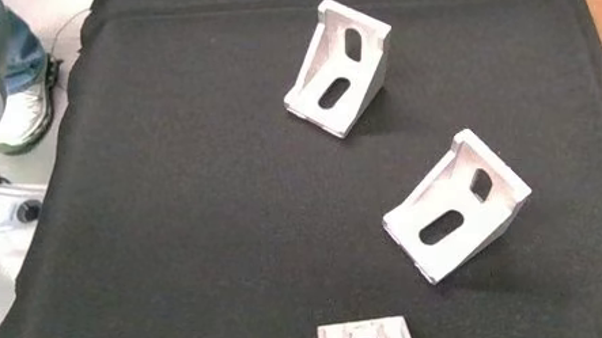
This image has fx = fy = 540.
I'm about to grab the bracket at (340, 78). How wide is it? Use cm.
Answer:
3.9
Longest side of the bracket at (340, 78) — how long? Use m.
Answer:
0.055
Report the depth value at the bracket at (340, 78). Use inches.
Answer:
10.6
